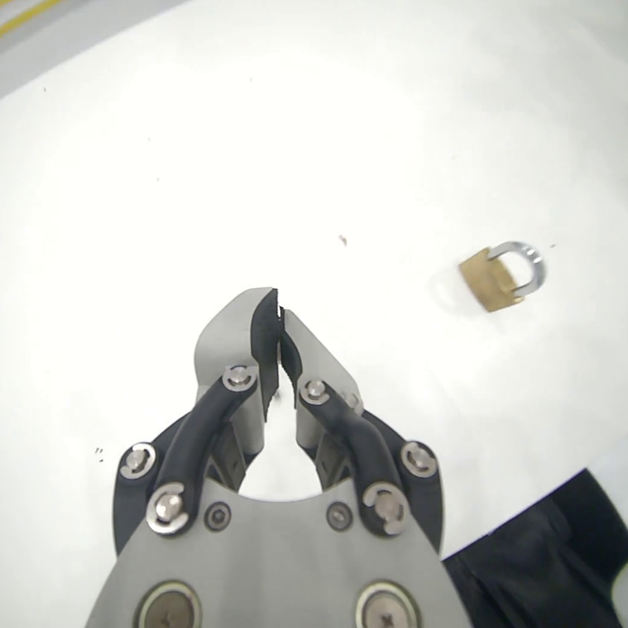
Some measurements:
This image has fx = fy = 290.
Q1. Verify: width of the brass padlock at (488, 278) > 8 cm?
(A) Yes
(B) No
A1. B

